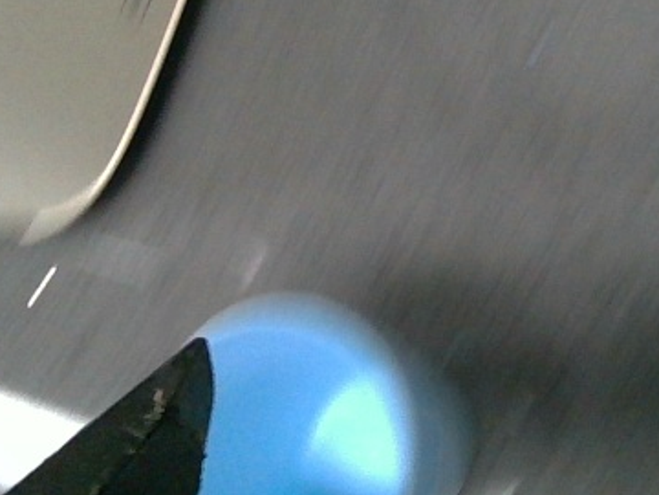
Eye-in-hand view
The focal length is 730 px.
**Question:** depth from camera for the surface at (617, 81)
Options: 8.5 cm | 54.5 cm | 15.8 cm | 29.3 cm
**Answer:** 29.3 cm

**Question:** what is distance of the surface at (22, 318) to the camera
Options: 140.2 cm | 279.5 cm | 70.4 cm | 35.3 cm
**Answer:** 35.3 cm

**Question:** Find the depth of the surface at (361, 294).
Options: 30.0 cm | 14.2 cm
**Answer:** 30.0 cm

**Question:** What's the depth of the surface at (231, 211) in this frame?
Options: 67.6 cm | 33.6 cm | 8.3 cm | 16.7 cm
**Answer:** 33.6 cm

